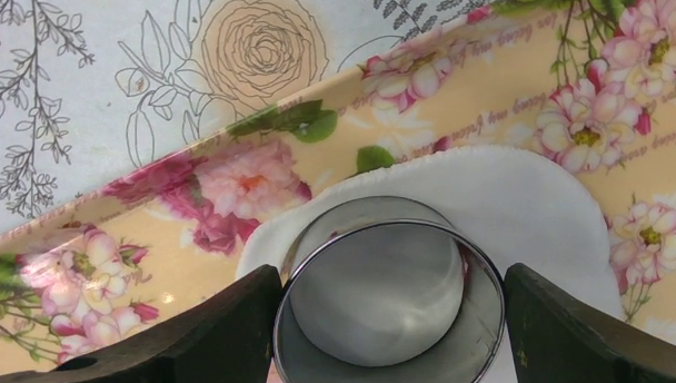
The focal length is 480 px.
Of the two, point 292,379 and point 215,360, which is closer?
point 215,360

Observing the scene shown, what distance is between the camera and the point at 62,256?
16.9 cm

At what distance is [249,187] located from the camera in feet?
0.54

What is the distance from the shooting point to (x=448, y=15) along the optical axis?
6.19 inches

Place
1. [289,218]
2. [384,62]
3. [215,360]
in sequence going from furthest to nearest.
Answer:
[289,218] → [384,62] → [215,360]

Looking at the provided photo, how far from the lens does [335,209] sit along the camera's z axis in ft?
0.54

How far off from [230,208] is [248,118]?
3.6cm

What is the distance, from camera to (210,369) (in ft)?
0.31

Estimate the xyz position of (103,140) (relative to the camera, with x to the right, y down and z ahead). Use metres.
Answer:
(-0.074, -0.016, 0.164)

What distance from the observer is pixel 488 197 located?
0.16 m

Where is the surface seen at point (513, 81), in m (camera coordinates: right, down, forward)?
(0.060, -0.037, 0.160)

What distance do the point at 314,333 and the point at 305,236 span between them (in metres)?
0.04

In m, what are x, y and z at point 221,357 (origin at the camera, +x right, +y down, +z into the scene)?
(-0.024, 0.034, 0.100)

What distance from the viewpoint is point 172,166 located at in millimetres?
152

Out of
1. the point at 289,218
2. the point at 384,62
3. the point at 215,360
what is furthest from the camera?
the point at 289,218

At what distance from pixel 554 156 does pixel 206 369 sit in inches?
5.27

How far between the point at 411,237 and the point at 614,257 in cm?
8.5

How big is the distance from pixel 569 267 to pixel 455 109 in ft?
0.23

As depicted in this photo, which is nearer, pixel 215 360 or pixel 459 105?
pixel 215 360

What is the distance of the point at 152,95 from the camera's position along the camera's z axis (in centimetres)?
16.1

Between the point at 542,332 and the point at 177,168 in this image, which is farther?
the point at 177,168

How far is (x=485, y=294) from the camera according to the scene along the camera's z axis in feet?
0.50

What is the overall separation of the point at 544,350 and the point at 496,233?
0.07 metres
